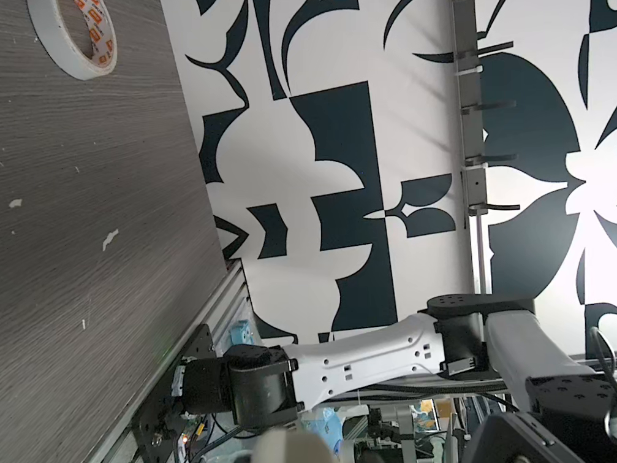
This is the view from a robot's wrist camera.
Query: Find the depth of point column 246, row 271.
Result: 80.7 centimetres
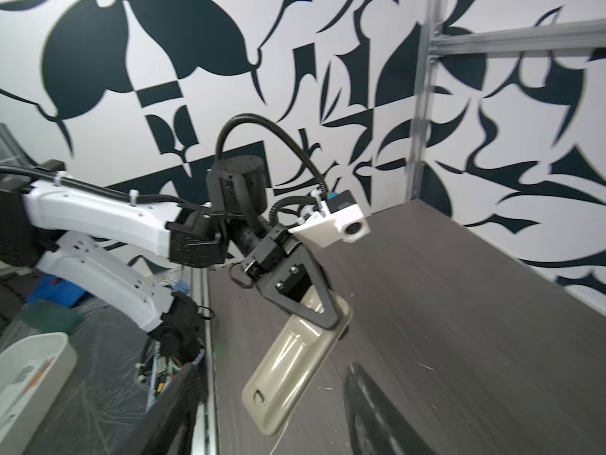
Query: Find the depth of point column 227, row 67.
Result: 57.1 centimetres
